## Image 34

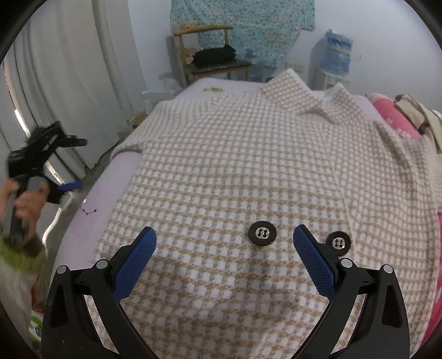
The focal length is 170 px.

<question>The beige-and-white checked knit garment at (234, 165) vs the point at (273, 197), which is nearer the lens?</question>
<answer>That's the point at (273, 197).</answer>
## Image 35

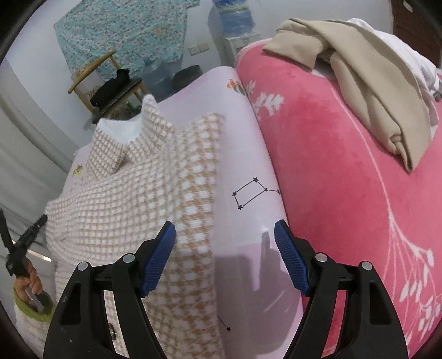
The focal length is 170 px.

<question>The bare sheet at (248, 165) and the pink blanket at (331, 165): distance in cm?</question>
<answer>About 9.8 cm.</answer>
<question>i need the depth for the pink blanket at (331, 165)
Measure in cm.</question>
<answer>Maybe 15.2 cm.</answer>
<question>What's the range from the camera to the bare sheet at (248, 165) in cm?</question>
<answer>Roughly 20.4 cm.</answer>
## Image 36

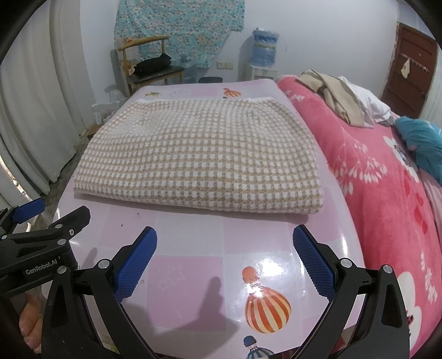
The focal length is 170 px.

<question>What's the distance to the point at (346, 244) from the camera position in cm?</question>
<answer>It's roughly 20.8 cm from the lens.</answer>
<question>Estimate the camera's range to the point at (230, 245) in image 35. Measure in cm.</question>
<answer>Roughly 15.9 cm.</answer>
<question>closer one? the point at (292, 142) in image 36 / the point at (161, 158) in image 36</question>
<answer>That's the point at (161, 158) in image 36.</answer>
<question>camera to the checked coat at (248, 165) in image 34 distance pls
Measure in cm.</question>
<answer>It's 21.1 cm away.</answer>
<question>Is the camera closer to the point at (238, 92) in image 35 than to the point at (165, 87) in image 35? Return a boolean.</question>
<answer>true</answer>
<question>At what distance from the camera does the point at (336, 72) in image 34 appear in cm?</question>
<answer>I'd say 102.5 cm.</answer>
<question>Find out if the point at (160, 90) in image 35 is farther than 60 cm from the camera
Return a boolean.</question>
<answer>true</answer>
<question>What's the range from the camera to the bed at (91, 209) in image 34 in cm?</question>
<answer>16.4 cm.</answer>
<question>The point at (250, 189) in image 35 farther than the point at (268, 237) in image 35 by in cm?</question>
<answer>3.4 cm behind.</answer>
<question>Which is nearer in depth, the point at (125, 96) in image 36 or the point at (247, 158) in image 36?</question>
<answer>The point at (247, 158) in image 36, it seems.</answer>
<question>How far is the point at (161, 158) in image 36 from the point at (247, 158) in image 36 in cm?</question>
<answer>Best guess: 13.0 cm.</answer>
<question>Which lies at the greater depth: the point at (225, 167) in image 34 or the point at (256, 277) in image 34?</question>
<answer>The point at (225, 167) in image 34 lies farther out.</answer>
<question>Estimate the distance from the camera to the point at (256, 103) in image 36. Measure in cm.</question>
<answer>37.2 cm from the camera.</answer>
